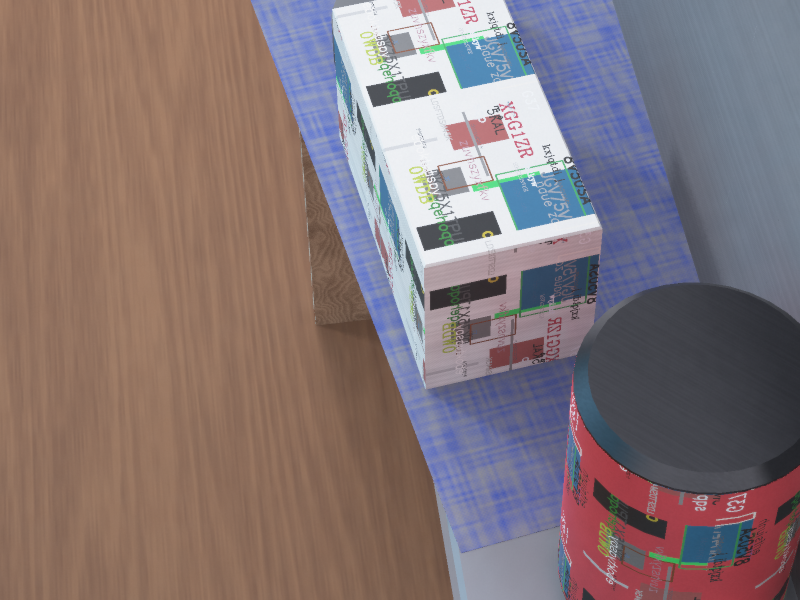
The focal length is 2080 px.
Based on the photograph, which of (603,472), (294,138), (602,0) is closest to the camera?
(603,472)

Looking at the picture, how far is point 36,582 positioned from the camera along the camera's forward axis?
1519 millimetres

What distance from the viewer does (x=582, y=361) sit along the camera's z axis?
1.966 feet

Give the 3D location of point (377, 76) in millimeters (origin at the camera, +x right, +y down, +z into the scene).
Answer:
(-8, -78, 724)

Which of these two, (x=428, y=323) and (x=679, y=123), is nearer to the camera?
(x=428, y=323)

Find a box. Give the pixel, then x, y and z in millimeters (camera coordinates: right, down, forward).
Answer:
[465,185], at (22, -38, 693)

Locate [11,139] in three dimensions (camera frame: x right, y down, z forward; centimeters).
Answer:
(-33.3, -13.8, 178.8)

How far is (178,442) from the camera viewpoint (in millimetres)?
1592

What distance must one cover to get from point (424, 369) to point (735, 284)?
110 mm

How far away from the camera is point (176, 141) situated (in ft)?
5.850

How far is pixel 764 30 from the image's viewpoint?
624mm

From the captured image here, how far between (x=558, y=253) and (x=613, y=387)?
0.103 m

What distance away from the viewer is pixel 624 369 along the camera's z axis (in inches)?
23.42

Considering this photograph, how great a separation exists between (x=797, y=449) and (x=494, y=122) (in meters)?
0.184

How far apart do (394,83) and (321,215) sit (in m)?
0.834

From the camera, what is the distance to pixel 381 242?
752mm

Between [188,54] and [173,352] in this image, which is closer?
[173,352]

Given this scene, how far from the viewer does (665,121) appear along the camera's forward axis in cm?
77.5
